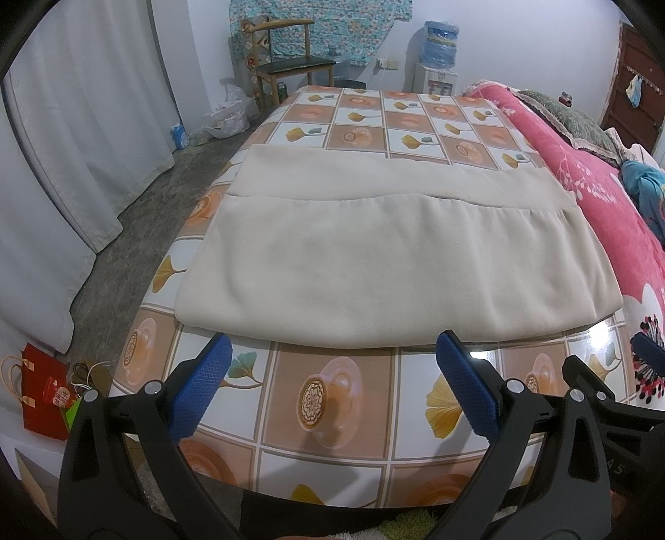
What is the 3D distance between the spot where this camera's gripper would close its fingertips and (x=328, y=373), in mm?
81

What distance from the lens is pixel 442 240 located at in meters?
0.210

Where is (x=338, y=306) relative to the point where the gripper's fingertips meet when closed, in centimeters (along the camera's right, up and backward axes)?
(0.3, 0.2, -7.2)

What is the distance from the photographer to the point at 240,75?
1504mm

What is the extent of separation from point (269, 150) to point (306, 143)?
109 mm

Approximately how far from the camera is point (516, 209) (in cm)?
23.8

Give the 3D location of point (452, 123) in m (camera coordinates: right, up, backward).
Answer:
(0.256, 0.308, -0.451)

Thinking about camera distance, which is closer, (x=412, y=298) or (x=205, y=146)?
(x=412, y=298)

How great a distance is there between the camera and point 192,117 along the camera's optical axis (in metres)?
1.380

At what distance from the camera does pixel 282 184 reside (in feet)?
0.906

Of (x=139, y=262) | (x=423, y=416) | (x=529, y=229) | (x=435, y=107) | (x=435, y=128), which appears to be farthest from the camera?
(x=139, y=262)

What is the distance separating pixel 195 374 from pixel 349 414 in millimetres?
139

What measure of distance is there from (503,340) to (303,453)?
19.2 centimetres

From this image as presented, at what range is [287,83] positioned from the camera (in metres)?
1.639

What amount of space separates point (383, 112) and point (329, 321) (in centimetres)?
46.9

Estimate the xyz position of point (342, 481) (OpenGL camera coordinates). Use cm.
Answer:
(0.6, -16.3, -14.1)

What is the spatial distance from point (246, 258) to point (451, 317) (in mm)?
184

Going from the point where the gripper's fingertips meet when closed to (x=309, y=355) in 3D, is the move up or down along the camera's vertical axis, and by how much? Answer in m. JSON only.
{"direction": "down", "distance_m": 0.039}

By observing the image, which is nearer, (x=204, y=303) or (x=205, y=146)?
(x=204, y=303)

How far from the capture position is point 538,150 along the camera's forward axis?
392 mm

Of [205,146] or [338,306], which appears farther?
[205,146]

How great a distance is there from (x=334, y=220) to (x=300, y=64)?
144.9cm

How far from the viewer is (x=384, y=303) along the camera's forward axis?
200mm

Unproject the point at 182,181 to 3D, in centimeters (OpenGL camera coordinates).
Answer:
(-83.5, 45.8, -117.2)

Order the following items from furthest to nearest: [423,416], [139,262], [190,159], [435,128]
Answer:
[190,159] > [139,262] > [435,128] > [423,416]

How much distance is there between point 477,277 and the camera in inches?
7.64

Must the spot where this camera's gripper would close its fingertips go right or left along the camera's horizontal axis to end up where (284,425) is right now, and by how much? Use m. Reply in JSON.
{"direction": "left", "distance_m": 0.039}
